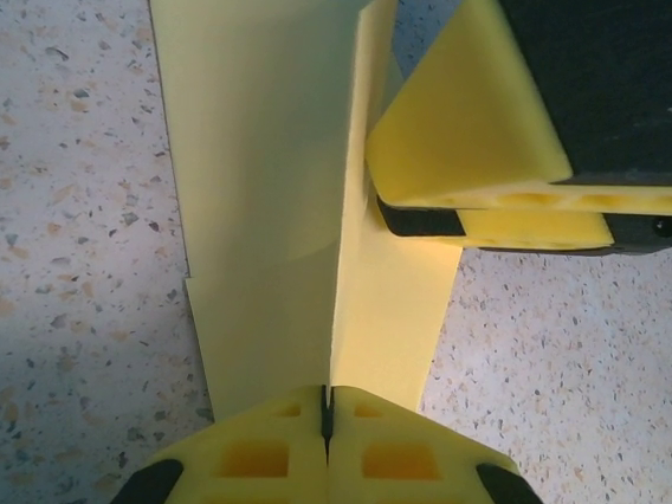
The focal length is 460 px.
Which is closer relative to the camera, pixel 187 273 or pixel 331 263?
pixel 187 273

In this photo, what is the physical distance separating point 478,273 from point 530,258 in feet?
0.12

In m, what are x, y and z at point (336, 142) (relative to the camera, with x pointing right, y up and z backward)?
(0.000, 0.035, -0.148)

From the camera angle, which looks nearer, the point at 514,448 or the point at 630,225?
the point at 630,225

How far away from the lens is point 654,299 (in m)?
0.26

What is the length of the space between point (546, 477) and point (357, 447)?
0.429ft

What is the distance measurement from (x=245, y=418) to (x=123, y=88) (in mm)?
85

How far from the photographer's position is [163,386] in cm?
9.9

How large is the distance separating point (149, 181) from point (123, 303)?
1.18 inches

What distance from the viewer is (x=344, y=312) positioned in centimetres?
13.3

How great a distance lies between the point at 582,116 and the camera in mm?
68

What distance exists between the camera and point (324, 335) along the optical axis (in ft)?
0.41

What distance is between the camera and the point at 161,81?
0.12 m

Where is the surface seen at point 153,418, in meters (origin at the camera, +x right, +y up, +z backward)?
(-0.039, -0.035, -0.096)

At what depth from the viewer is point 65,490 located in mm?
84

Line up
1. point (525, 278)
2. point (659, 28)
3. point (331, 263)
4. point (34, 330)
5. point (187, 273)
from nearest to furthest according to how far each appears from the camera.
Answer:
point (659, 28), point (34, 330), point (187, 273), point (331, 263), point (525, 278)

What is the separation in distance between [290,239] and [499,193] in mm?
64

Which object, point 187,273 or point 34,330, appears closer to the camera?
point 34,330

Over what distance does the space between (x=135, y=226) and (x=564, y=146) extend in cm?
8.8

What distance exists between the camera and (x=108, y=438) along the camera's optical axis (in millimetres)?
91

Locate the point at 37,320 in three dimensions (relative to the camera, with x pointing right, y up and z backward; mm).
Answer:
(-59, -13, -88)

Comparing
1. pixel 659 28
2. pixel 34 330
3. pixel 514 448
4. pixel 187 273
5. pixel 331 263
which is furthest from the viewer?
pixel 514 448

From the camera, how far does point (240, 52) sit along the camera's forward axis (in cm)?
13.5
